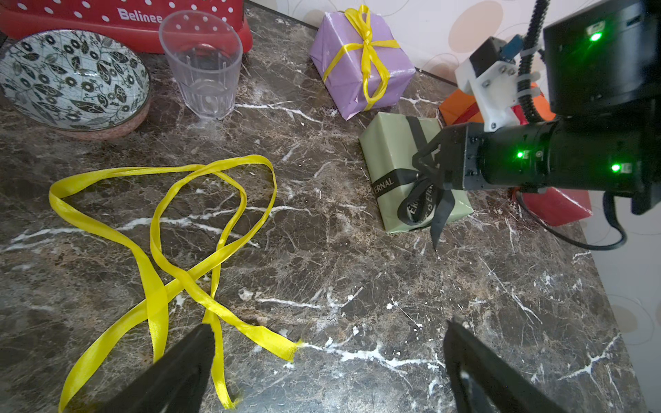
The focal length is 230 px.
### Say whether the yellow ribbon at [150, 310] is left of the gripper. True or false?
True.

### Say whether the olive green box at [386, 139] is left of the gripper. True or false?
False.

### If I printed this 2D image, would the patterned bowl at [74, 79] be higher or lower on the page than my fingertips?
Higher.

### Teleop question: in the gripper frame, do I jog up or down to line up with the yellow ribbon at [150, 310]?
Down.

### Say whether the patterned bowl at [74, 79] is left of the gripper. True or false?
True.

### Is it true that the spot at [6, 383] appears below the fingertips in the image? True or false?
True.

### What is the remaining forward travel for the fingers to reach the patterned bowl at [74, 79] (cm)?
About 23.5 cm.

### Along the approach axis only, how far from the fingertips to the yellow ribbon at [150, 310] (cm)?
About 10.3 cm.

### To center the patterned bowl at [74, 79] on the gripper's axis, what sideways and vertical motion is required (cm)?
28.9 cm left, 9.0 cm up.

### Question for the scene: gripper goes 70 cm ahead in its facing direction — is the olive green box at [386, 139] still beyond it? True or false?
False.

